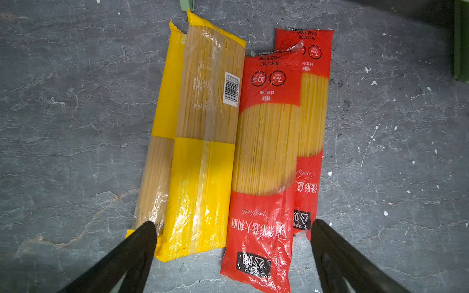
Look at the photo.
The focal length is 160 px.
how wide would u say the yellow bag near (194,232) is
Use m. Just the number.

0.072

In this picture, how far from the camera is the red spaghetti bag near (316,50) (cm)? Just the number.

23.8

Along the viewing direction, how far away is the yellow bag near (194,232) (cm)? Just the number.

18.5

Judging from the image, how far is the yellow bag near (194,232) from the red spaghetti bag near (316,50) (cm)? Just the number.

28.0

